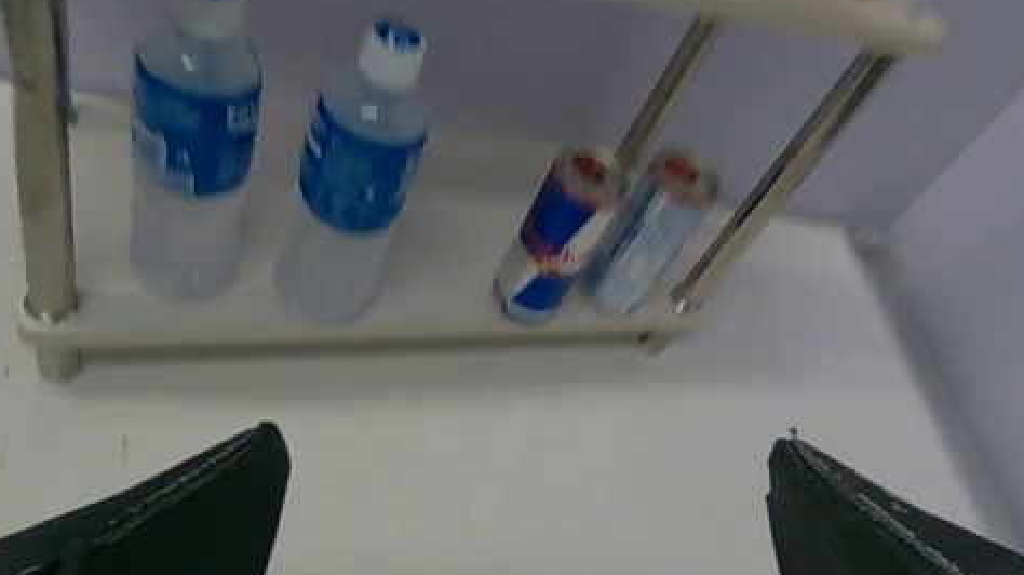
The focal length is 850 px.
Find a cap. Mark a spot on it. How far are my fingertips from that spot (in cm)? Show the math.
Where the fingertips would meet: at (524, 454), depth ≈ 14.9 cm
Cap: at (396, 46), depth ≈ 42.2 cm
Forward = object depth - fingertip depth = 42.2 - 14.9 = 27.3 cm
Right of the fingertips ≈ -7.5 cm
Down from the fingertips ≈ -17.1 cm
Straight-line distance = sqrt(forward^2 + right^2 + down^2) = sqrt(27.3^2 + (-7.5)^2 + (-17.1)^2) = 33.1 cm
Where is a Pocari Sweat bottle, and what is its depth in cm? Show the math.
Location: (199, 78)
Edge pixels: (132, 128), (255, 133)
Span in the image = sqrt((255 - 132)^2 + (133 - 128)^2) = 123 px
Actual span ≈ 6.1 cm
Distance = focal length * actual span / span in the image = 850 * 6.1 / 123 = 42.2 cm
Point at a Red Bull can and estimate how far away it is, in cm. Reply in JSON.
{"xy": [573, 208], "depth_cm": 53.9}
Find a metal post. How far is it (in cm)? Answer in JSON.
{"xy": [867, 72], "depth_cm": 52.6}
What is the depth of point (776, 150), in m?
0.882
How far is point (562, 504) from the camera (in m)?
0.626
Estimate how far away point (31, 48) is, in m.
0.351
